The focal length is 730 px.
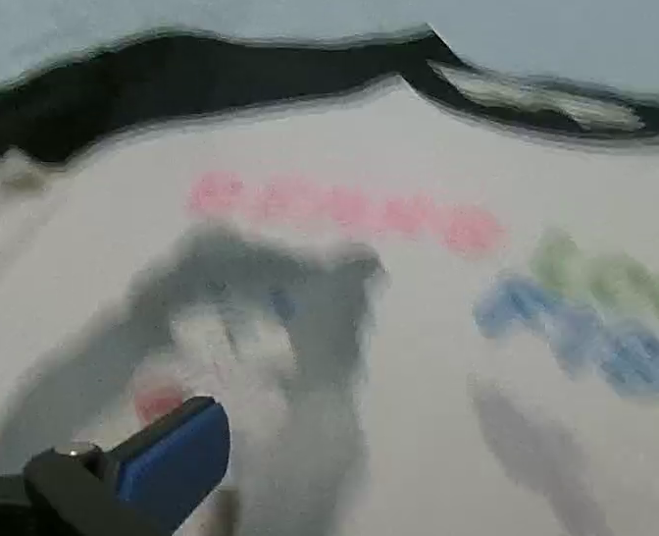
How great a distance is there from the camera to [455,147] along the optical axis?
0.27m

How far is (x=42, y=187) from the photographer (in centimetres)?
25.8

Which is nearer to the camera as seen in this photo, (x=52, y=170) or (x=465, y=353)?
(x=465, y=353)

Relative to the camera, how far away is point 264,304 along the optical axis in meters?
0.21

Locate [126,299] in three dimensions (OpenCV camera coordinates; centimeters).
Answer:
(-6.0, 1.0, 21.1)

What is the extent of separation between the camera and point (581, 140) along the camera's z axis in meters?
0.28

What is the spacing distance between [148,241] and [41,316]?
1.75 inches

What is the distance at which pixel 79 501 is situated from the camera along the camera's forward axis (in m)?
0.08

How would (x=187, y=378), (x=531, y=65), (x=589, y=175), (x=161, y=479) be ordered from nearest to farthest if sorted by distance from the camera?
(x=161, y=479) < (x=187, y=378) < (x=589, y=175) < (x=531, y=65)

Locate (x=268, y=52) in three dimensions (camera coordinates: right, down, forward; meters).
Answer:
(-0.032, -0.105, 0.348)

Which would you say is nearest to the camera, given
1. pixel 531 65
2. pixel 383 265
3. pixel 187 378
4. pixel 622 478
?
pixel 622 478

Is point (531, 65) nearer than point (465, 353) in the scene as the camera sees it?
No

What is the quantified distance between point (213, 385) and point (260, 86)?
174mm

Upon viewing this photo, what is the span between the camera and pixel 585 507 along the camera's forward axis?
0.15 m

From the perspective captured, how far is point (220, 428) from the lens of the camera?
128 millimetres

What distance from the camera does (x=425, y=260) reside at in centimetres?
22.0

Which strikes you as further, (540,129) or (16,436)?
(540,129)

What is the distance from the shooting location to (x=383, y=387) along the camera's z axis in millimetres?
181

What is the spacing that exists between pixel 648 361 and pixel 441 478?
0.07m

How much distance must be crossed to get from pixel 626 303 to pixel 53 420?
0.16 metres

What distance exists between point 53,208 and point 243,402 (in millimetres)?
118

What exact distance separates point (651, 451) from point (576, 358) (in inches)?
1.37

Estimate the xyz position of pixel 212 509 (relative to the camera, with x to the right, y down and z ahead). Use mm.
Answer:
(-27, 53, 154)
